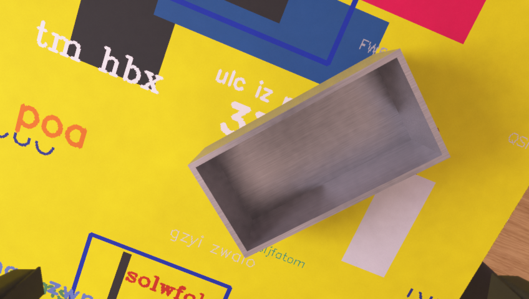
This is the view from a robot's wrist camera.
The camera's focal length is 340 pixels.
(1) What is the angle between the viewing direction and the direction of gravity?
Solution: Roughly 13 deg
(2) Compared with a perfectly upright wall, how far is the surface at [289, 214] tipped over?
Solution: Roughly 0 deg
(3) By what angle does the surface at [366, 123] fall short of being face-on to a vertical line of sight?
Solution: Roughly 0 deg
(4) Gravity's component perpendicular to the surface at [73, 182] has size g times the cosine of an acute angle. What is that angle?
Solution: Roughly 0 deg
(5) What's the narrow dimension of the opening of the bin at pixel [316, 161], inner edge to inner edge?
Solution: Roughly 2.4 in
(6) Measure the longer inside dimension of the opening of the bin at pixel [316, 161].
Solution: Roughly 5.1 in
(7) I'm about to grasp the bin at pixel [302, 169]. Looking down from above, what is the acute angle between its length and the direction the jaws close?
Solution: Roughly 30 deg
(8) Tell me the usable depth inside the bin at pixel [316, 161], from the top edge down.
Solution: Roughly 1.9 in
